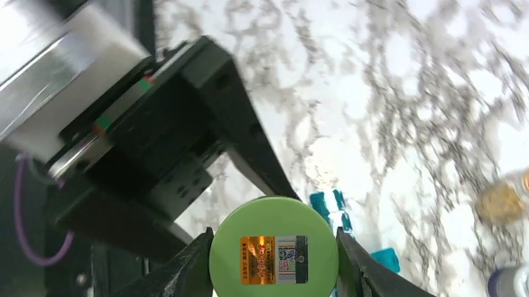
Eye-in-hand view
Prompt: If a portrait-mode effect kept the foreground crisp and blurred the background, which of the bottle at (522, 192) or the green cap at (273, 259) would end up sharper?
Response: the green cap

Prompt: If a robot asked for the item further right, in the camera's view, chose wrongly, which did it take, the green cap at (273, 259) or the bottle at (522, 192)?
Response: the green cap

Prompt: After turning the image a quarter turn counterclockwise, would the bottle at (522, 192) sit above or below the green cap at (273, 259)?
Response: above

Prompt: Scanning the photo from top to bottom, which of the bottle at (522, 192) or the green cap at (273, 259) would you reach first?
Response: the bottle

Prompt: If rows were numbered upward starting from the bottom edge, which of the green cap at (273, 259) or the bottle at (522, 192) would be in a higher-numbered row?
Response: the bottle

